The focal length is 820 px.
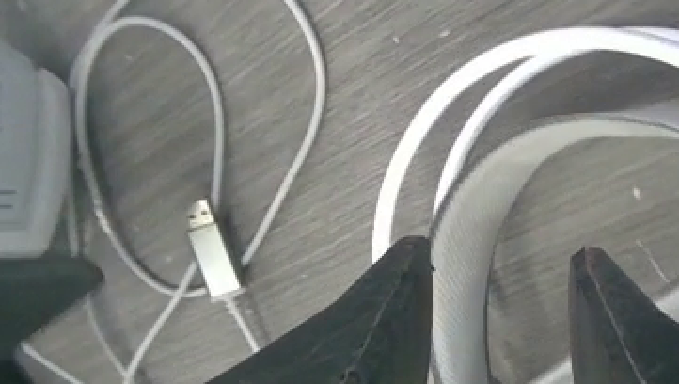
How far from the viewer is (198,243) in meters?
0.393

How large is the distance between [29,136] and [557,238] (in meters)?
0.251

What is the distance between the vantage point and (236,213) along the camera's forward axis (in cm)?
39.6

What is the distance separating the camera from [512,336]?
31.8cm

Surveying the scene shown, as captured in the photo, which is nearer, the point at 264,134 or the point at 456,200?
the point at 456,200

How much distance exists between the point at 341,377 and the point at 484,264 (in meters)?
0.226

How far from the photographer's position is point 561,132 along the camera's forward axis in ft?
0.811

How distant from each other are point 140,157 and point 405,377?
333mm

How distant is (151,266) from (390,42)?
0.651 feet

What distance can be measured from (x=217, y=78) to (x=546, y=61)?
6.72 inches

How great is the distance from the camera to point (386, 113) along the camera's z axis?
325 millimetres

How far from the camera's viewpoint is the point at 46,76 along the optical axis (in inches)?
16.88

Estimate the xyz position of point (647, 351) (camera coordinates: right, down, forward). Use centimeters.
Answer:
(3.5, 1.8, 8.8)

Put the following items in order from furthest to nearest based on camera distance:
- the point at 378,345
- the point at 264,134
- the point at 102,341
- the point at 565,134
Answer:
the point at 102,341 > the point at 264,134 > the point at 565,134 > the point at 378,345

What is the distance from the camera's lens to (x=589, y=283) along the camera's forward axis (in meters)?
0.116

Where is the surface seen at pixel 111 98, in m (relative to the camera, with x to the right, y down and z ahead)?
(-0.107, -0.046, 0.426)

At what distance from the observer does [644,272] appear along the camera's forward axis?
27.4 cm

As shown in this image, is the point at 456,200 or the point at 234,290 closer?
the point at 456,200

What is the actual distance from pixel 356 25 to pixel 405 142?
5.3 cm

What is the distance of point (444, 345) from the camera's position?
29.5cm

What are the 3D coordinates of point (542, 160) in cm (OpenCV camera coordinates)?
(7.1, -1.1, 27.7)

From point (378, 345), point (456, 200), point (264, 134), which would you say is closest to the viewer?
point (378, 345)

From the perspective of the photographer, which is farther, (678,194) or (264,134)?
(264,134)
